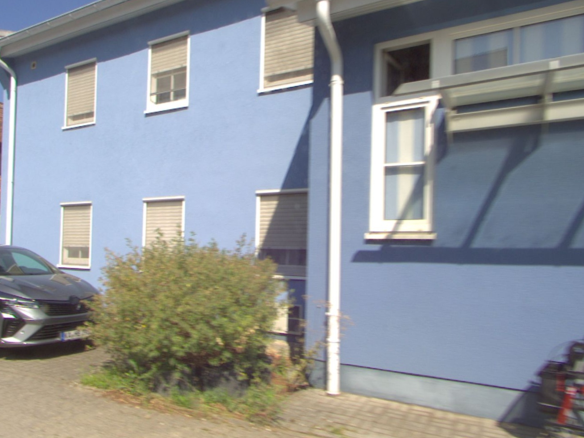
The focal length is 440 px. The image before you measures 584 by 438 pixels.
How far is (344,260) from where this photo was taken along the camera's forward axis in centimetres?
454

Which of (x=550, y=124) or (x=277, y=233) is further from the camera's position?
(x=277, y=233)

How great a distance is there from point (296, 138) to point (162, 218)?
111 inches

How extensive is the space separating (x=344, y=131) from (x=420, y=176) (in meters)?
0.89

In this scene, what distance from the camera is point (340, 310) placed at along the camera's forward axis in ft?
14.1

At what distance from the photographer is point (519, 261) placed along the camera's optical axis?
388 cm

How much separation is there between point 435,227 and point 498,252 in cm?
59

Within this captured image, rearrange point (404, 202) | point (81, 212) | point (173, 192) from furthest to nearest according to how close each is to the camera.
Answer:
point (81, 212)
point (173, 192)
point (404, 202)

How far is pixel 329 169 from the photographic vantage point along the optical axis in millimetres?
4698

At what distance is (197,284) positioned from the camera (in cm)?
408

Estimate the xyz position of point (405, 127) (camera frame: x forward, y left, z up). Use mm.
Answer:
(4572, -1130, 881)

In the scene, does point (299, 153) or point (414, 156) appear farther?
point (299, 153)

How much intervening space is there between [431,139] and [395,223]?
84 centimetres

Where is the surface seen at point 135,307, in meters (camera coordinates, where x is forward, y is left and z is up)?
(4.02, 1.48, -0.80)

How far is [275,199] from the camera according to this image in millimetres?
6694

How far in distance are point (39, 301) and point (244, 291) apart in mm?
2770

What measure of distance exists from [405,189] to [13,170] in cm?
904

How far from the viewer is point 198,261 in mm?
4356

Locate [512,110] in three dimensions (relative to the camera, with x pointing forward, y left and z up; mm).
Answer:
(4019, -1907, 895)

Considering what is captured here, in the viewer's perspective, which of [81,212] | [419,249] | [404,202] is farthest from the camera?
[81,212]

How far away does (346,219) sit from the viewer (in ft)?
15.0

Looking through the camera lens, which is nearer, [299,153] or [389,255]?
[389,255]

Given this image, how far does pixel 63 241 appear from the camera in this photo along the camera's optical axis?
28.9ft
